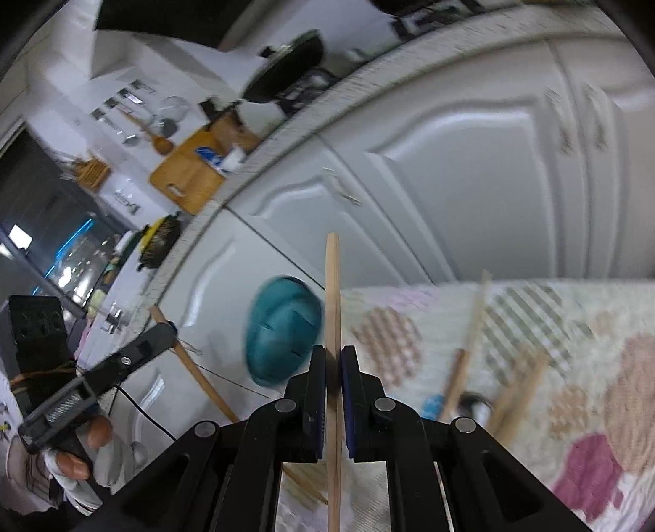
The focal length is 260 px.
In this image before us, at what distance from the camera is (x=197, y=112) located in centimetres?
95.3

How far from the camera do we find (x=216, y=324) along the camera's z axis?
70.9cm

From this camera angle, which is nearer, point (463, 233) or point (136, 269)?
point (463, 233)

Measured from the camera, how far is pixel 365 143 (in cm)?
42.5

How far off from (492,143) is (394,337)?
33.6 centimetres

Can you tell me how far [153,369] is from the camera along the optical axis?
1.815ft

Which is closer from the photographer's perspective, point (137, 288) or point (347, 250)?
point (347, 250)

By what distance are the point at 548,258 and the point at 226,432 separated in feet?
2.10

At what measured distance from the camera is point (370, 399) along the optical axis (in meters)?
0.08

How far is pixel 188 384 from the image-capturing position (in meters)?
0.62

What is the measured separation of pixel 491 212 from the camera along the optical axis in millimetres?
423

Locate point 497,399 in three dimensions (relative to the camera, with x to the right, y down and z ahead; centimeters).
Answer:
(16.0, 12.1, 18.0)

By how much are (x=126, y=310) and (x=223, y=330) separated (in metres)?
0.58

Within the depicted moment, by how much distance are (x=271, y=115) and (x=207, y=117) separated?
303 mm

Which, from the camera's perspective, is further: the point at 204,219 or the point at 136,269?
the point at 136,269

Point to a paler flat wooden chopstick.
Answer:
(332,309)

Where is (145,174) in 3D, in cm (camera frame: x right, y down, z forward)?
(-78.3, -41.6, 87.0)

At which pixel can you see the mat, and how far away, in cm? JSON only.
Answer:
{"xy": [535, 326], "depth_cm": 19.4}

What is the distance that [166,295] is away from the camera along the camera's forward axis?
2.004 feet

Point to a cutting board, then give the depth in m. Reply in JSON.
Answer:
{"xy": [190, 172], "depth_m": 0.931}
